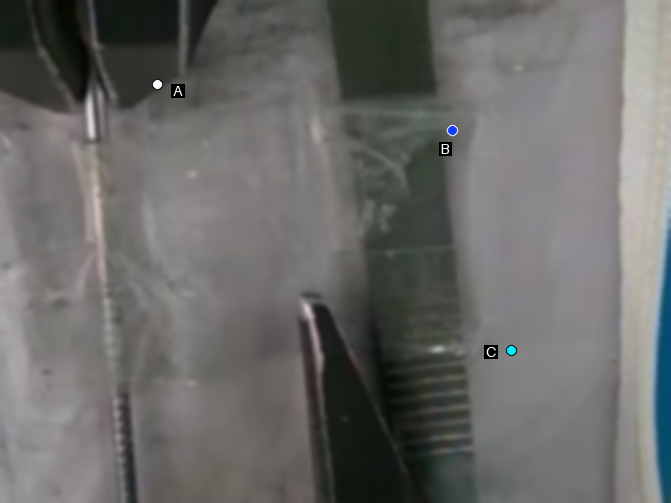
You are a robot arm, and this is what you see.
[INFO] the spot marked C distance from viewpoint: 0.12 metres
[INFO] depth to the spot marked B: 0.10 metres
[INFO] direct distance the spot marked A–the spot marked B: 0.03 metres
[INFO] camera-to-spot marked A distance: 0.10 metres
